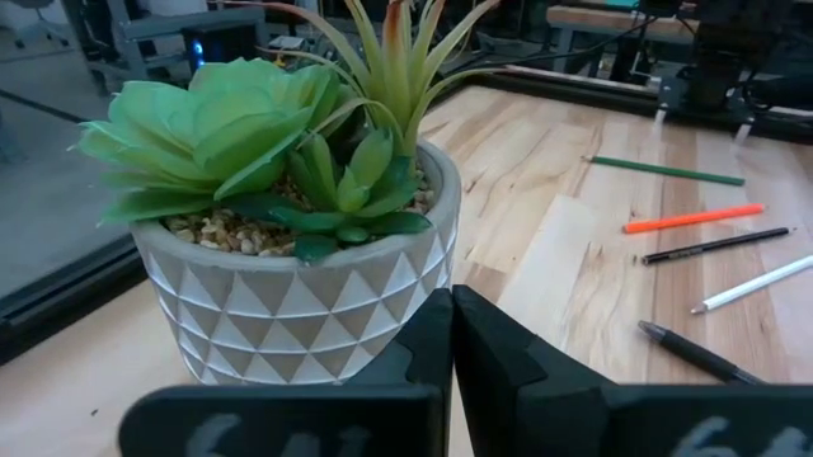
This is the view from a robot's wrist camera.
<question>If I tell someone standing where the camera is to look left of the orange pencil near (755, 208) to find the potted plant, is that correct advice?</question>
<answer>Yes.</answer>
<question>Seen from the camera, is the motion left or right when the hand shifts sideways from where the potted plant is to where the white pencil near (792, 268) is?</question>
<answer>Right.</answer>
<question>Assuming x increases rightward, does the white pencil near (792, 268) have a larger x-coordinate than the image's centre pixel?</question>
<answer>Yes.</answer>
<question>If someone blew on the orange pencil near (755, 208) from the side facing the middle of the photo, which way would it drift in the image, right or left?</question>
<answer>Right.</answer>
